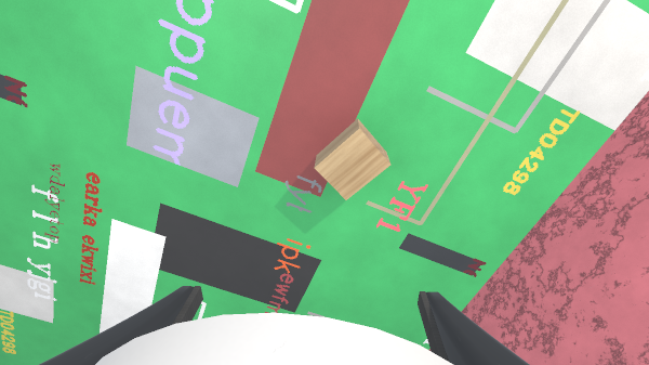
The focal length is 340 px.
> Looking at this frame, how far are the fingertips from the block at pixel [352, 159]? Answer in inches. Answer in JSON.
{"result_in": 6}
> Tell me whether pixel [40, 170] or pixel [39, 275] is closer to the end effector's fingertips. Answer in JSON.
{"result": "pixel [40, 170]"}
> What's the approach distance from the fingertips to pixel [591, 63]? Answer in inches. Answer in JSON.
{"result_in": 7}
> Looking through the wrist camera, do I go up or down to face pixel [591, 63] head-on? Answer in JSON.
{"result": "up"}
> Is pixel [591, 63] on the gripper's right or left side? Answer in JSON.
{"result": "right"}
